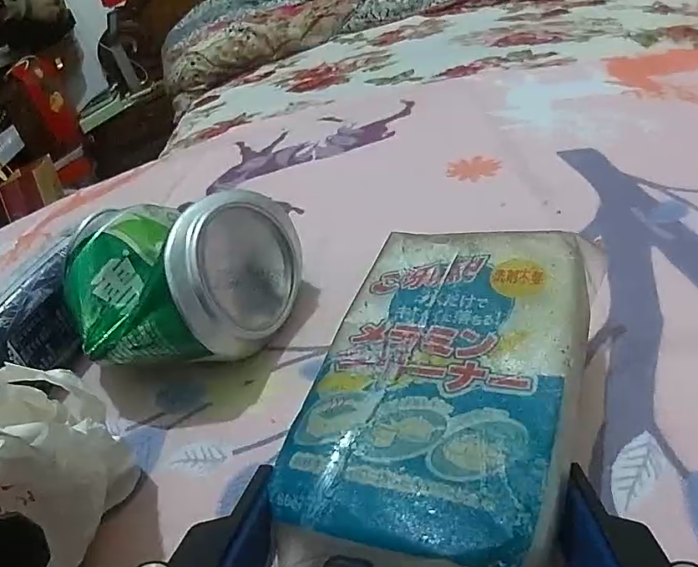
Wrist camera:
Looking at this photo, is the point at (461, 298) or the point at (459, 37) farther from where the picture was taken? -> the point at (459, 37)
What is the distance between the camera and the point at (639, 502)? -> approximately 10.7 cm
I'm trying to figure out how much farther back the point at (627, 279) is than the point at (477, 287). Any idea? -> approximately 4.1 cm
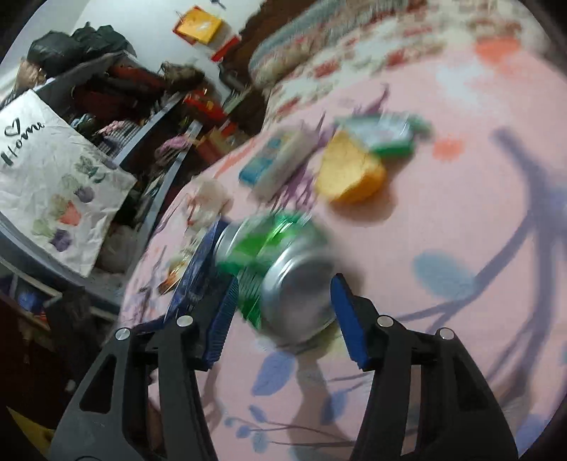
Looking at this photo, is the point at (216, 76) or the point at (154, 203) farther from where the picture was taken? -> the point at (216, 76)
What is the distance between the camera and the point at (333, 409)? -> approximately 10.2 cm
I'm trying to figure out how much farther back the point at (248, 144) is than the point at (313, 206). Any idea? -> approximately 28.2 cm
